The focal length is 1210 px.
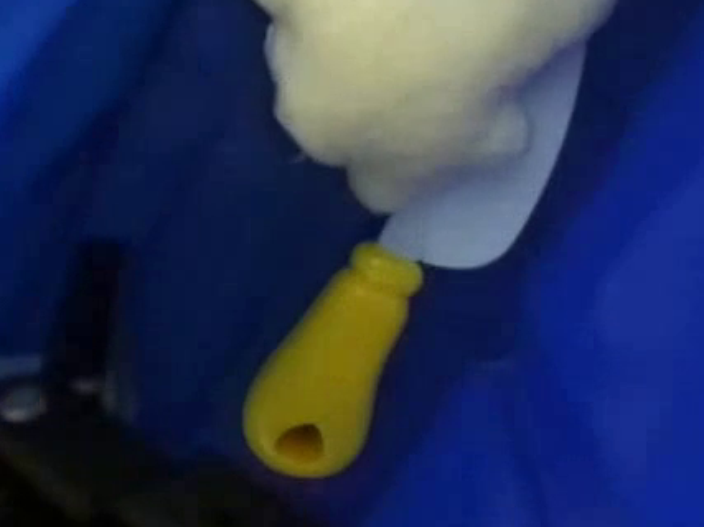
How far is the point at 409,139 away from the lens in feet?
0.752

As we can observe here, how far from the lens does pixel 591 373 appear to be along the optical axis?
247mm

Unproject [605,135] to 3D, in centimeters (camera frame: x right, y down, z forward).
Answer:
(5.1, -2.6, 24.7)

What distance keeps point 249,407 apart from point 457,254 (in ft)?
0.181

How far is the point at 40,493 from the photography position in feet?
0.340

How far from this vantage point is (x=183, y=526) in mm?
91

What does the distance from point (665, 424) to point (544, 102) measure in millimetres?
63

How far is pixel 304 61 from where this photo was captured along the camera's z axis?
0.739ft

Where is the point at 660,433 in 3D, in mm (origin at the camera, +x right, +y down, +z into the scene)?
(54, 30, 224)

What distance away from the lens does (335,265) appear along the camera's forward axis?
0.260 m

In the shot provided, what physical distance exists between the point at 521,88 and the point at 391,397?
0.079m

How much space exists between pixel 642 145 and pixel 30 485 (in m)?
0.169

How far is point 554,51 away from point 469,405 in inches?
3.27

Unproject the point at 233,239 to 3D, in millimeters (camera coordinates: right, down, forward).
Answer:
(-25, -5, 257)

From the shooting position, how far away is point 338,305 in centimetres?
25.5

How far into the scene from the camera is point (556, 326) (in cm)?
25.8

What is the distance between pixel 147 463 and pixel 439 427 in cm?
17.6

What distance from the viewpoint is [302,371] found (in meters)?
0.256
